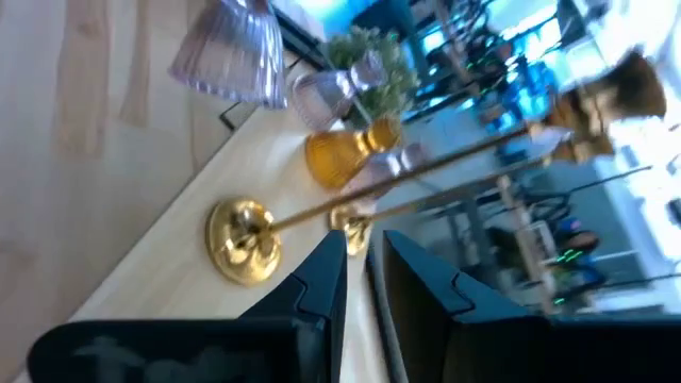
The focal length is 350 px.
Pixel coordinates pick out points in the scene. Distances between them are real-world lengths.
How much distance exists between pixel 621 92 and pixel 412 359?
0.23 meters

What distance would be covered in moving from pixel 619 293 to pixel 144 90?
3653 mm

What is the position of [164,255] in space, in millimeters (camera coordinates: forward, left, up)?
(204, 104, -39)

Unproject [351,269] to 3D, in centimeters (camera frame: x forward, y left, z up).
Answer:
(35.8, -1.2, -8.3)

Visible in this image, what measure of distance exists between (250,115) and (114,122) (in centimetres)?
16.0

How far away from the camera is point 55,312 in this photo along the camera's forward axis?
26.8cm

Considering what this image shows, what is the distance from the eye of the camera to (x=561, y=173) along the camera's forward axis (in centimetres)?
323.3

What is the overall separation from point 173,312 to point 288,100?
0.24 m

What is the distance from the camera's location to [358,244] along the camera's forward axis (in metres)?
0.37

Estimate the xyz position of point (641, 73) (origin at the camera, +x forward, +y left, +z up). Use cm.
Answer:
(20.8, -18.2, 7.0)

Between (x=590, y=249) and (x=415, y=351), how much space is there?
11.650ft

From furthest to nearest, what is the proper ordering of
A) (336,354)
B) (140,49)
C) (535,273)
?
(535,273) → (140,49) → (336,354)

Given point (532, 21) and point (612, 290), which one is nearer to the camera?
point (612, 290)

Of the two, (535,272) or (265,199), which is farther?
(535,272)

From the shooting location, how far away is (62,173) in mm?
303

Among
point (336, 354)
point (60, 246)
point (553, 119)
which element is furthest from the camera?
point (60, 246)

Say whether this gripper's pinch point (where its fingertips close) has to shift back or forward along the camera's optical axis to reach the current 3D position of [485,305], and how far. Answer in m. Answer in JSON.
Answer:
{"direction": "back", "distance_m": 0.047}

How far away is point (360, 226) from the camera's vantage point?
0.37 m

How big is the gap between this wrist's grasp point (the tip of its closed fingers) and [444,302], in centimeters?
4.6

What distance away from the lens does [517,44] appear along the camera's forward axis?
3.83 meters

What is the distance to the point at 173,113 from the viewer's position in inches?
16.62

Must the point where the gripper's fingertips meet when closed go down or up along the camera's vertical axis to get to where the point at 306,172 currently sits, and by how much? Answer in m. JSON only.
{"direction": "up", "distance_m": 0.035}

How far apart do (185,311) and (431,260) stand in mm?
174

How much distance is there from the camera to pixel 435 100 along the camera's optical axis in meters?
3.65

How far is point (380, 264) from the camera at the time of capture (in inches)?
27.12

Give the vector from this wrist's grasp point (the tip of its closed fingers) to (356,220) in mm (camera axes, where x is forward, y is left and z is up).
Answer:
(258, -7, -15)

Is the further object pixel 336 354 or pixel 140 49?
pixel 140 49
